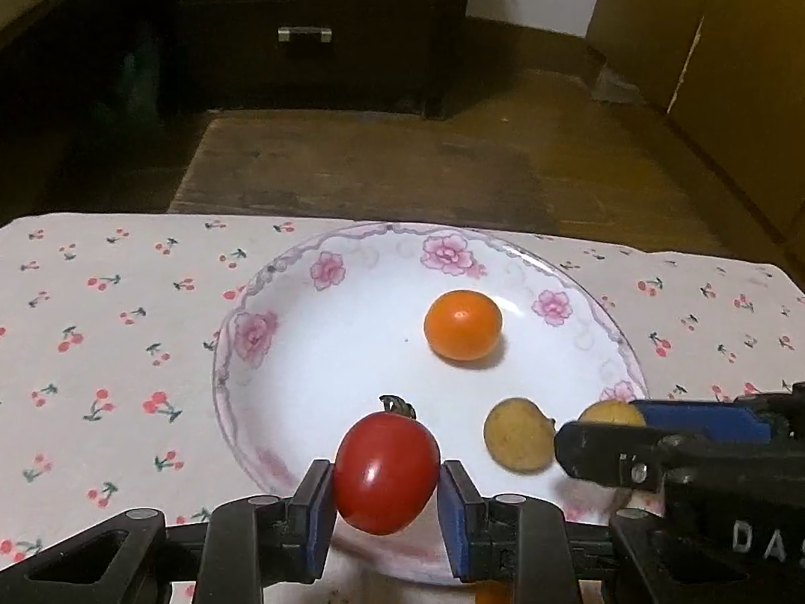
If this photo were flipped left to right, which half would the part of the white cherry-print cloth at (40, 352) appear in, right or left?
Right.

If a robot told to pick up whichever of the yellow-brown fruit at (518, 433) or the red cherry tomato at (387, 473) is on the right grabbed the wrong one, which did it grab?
The red cherry tomato.

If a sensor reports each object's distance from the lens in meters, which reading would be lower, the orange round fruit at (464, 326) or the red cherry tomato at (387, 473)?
The red cherry tomato.

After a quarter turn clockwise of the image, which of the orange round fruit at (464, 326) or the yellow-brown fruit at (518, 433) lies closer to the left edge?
The yellow-brown fruit.

